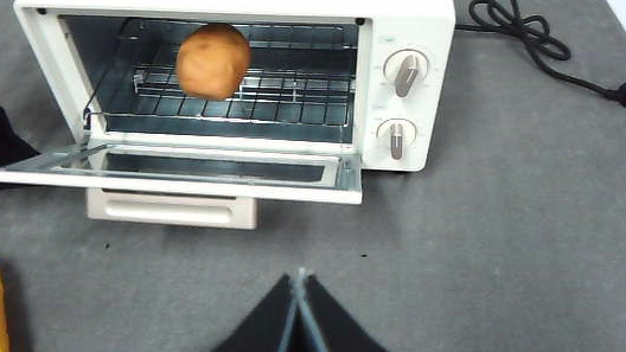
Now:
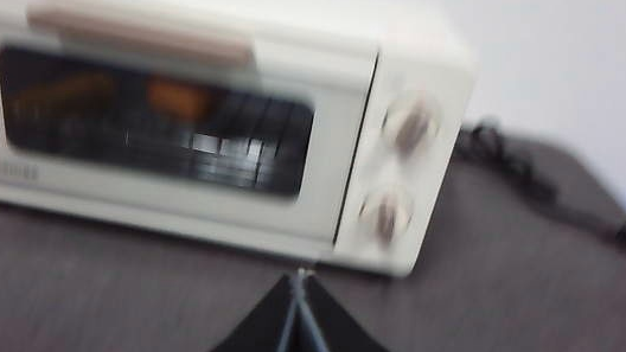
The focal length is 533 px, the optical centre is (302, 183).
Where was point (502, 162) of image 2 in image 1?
[518, 28]
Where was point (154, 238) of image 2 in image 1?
[223, 166]
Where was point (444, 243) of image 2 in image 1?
[456, 127]
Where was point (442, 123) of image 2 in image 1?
[432, 61]
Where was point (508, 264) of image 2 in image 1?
[511, 138]
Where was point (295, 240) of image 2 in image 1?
[329, 157]
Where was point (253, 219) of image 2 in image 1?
[294, 148]
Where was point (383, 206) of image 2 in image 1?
[392, 129]
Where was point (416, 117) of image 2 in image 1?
[407, 66]
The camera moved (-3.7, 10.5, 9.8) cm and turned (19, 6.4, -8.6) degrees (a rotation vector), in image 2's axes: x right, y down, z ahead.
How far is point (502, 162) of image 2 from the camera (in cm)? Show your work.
Same point in image 1: (518, 28)
Lens distortion: small
Corrected for the turn = (518, 28) rotated by (-19, -6.4, 8.6) degrees = (452, 238)
Disparity in y = 238 - 162 = 76 px
Pixels from centre = 238 - 183 = 55 px
Depth = (focal length * move down - pixels from centre * move ahead) / disparity = (533 * 10.5 - 55 * 9.8) / 76 = (5596.5 - 539) / 76 = 5057.5 / 76 = 66.5 cm
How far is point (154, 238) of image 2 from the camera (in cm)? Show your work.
Same point in image 1: (223, 166)
Lens distortion: small
Corrected for the turn = (223, 166) rotated by (-19, -6.4, 8.6) degrees = (146, 331)
Disparity in y = 331 - 238 = 93 px
Pixels from centre = 331 - 183 = 148 px
Depth = (focal length * move down - pixels from centre * move ahead) / disparity = (533 * 10.5 - 148 * 9.8) / 93 = (5596.5 - 1450.4) / 93 = 4146.1 / 93 = 44.6 cm
